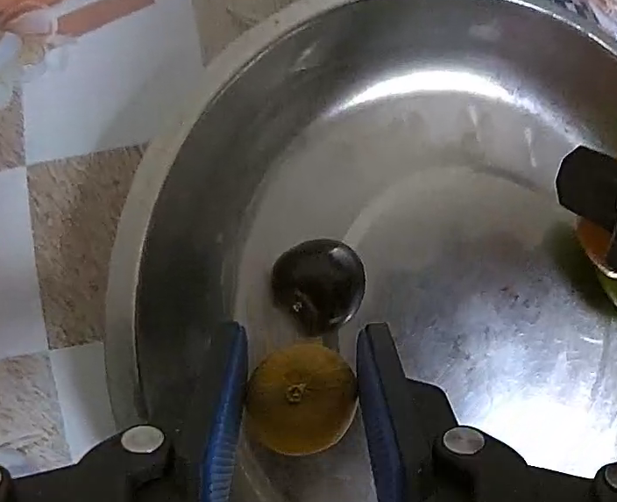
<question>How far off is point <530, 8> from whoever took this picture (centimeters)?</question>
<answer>17.4 cm, roughly.</answer>
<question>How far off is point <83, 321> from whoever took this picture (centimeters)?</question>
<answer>15.5 cm.</answer>
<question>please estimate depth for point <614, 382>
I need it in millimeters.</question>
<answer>It's about 182 mm away.</answer>
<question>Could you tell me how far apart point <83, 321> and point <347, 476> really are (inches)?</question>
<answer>Roughly 3.7 in in a straight line.</answer>
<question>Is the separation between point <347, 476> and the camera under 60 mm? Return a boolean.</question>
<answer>False</answer>
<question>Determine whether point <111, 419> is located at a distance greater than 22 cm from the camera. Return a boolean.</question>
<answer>False</answer>
